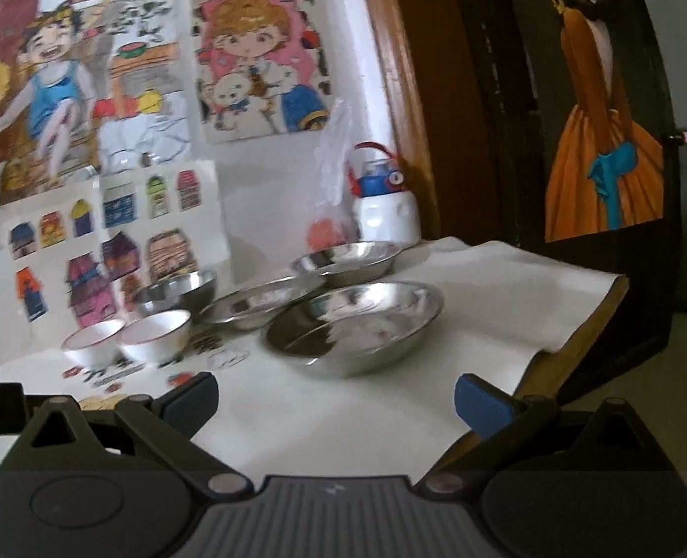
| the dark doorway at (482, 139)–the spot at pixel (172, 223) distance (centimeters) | 62.9 |
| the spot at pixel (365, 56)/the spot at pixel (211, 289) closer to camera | spot at pixel (211, 289) |
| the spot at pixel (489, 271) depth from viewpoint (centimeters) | 45.8 |
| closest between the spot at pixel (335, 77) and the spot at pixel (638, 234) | spot at pixel (335, 77) |
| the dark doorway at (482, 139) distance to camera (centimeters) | 71.1 |
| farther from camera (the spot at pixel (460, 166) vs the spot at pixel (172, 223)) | spot at pixel (460, 166) |
